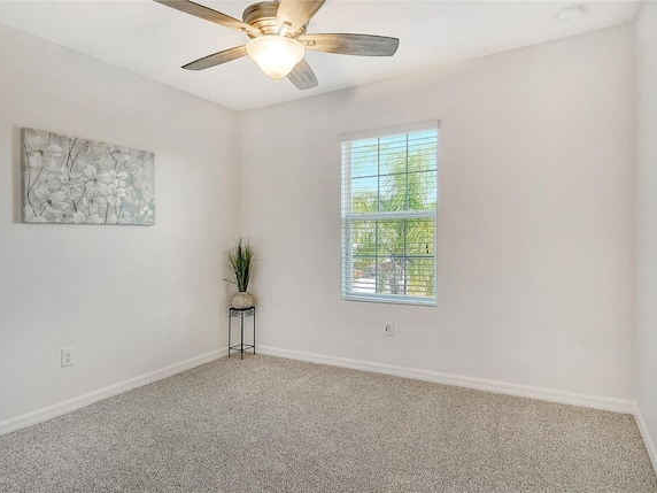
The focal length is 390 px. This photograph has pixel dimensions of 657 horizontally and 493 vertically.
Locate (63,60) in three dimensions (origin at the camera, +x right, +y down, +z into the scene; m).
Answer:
(-1.76, -1.24, 2.61)

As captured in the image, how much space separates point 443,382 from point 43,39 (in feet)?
11.9

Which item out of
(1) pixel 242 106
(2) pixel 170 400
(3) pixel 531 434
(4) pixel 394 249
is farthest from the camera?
(1) pixel 242 106

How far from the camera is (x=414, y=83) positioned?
306 cm

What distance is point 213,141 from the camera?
3.71 metres

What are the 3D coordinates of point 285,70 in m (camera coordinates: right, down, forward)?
(-0.21, -0.86, 1.90)

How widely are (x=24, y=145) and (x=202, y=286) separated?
1.71m

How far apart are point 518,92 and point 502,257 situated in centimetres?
116

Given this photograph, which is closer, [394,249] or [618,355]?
[618,355]

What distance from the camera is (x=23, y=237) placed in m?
2.40

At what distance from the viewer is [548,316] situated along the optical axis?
259 centimetres

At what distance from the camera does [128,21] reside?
7.66 feet

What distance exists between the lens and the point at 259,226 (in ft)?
12.7

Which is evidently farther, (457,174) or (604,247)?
(457,174)

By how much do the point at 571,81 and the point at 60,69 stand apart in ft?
11.1

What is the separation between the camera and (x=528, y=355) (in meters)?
2.66

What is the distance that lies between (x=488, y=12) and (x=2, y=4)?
8.92ft

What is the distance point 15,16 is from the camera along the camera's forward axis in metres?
2.26

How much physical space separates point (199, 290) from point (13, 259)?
4.75ft

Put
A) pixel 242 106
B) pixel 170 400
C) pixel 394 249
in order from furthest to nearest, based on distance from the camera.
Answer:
pixel 242 106 → pixel 394 249 → pixel 170 400

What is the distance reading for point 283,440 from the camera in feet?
7.07

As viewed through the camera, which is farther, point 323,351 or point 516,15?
point 323,351

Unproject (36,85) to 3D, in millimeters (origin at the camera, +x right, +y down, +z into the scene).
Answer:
(-1843, -1015, 2474)
